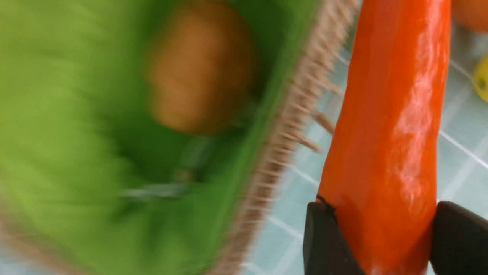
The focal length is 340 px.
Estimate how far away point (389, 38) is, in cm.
10.5
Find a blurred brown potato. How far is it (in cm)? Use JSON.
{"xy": [199, 68], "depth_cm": 22.3}
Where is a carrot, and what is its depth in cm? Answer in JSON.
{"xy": [385, 126], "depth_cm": 10.3}
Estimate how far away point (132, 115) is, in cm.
26.3
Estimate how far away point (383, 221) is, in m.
0.104
